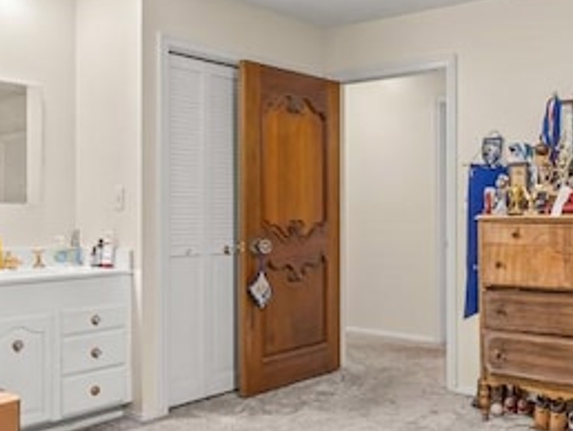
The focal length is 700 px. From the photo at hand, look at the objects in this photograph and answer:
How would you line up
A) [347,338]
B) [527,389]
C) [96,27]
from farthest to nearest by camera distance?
1. [347,338]
2. [96,27]
3. [527,389]

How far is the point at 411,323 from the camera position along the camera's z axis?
20.3 ft

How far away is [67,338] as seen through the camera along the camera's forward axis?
12.5 ft

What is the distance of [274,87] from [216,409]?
2.03 meters

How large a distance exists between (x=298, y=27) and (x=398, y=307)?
106 inches

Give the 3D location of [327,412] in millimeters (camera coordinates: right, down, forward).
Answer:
(253, 1118, 4039)

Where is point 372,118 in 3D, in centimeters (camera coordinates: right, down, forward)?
(82, -90, 647)

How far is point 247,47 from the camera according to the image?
460 cm

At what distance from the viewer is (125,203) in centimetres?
411

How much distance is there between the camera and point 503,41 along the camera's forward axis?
4179mm

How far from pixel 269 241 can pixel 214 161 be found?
621 millimetres

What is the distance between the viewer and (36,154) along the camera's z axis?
426 cm

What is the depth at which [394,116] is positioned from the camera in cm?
629

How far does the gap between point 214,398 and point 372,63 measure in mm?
2455

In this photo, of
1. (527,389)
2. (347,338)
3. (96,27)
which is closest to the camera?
(527,389)

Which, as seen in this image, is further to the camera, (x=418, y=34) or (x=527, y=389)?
(x=418, y=34)

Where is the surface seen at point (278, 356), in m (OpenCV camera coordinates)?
(-0.03, 0.91, 4.64)

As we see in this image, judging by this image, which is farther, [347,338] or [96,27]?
[347,338]

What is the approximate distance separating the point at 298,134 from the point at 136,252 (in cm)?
141

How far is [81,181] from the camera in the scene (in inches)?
172

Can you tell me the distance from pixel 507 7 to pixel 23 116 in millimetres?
2908

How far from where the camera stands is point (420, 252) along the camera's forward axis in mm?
6094
